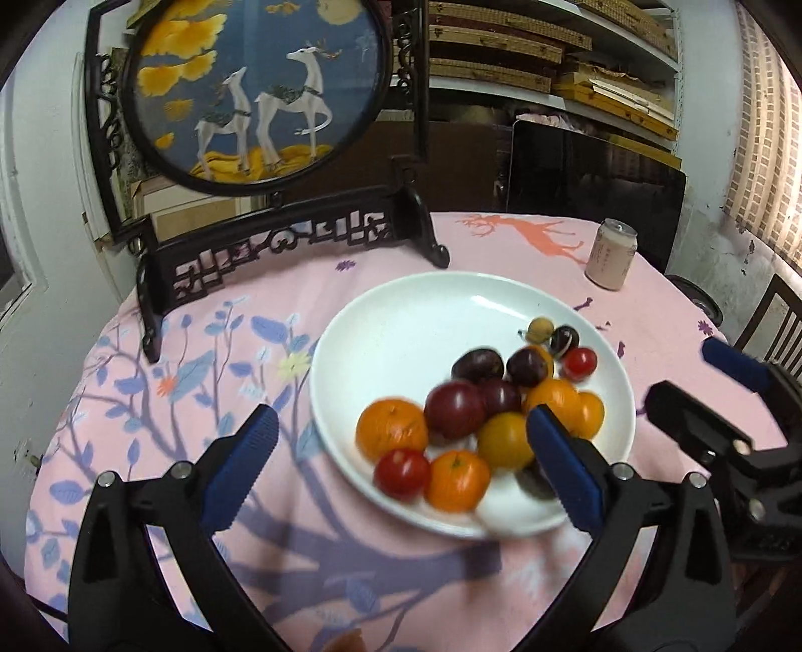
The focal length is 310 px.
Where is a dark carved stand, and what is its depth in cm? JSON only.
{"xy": [394, 216], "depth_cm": 40.7}
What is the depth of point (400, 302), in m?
0.294
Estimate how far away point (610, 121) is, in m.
0.863
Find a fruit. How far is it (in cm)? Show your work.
Position in the image: (391, 424)
Edges: (355, 436), (425, 419)
Size in pixels = √((425 - 355)² + (436 - 419)²) = 72 px
True size ≈ 4.2 cm
Distance from the camera = focal length · true size / size in pixels = 310 · 4.2 / 72 = 18.1 cm
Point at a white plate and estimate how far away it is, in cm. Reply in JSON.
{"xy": [396, 340], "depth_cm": 27.5}
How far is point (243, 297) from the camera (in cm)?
32.8
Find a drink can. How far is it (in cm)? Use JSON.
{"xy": [614, 250], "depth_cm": 33.5}
